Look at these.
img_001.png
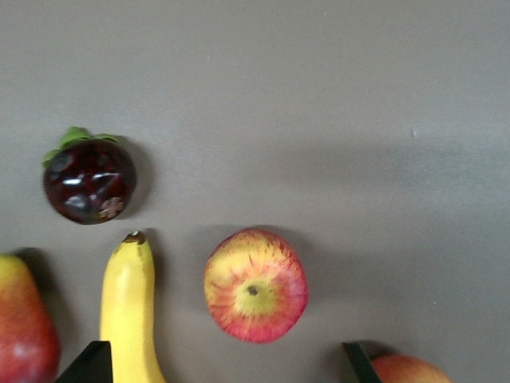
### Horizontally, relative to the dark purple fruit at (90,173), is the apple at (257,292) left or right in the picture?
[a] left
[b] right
b

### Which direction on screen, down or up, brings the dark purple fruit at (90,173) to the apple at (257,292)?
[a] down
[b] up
a

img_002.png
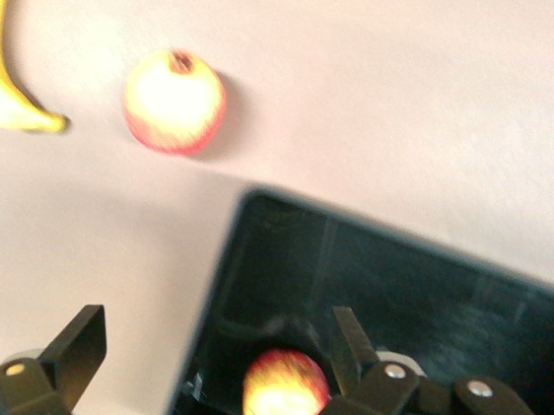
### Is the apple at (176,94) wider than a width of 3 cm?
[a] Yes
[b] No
a

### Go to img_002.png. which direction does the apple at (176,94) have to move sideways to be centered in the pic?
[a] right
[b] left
a

